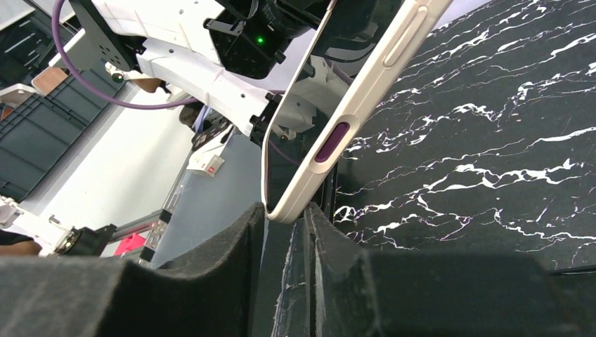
1. Along the viewing direction, how far away is the point at column 474, row 175?
1) 16.9cm 2) 35.5cm
2
2. How far is the point at column 81, row 245 from me, looking through this camera?
1) 89.5cm 2) 43.2cm
1
3. Which of the point at column 230, row 60 and the point at column 173, row 198 is at the front, depth-wise?
1) the point at column 230, row 60 2) the point at column 173, row 198
1
4. i need the depth for the point at column 20, row 73
1) 76.0cm 2) 111.1cm 3) 237.1cm 4) 162.3cm
3
5. Depth estimate for the point at column 247, row 140, please.
1) 322.3cm 2) 39.8cm 3) 160.5cm 4) 79.9cm
4
6. distance from camera to the point at column 341, row 239?
1) 9.4cm 2) 19.9cm 3) 42.0cm
1
